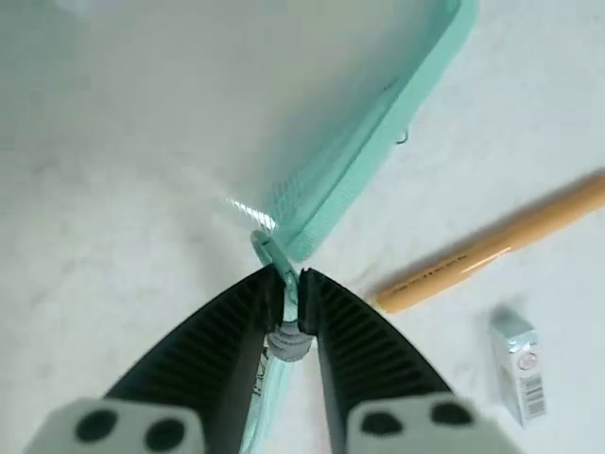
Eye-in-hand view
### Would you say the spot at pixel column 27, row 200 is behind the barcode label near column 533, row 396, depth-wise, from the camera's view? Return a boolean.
false

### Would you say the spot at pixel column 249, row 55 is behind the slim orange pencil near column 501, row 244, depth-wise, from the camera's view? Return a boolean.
false

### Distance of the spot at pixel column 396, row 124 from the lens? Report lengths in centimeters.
Its depth is about 18.2 cm.

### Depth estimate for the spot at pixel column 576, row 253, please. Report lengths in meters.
Looks like 0.223 m.

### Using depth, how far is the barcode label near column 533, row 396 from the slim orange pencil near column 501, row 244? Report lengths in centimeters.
About 8.7 cm, straight-line.

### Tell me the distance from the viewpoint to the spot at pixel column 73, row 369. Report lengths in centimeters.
It's about 18.8 cm away.

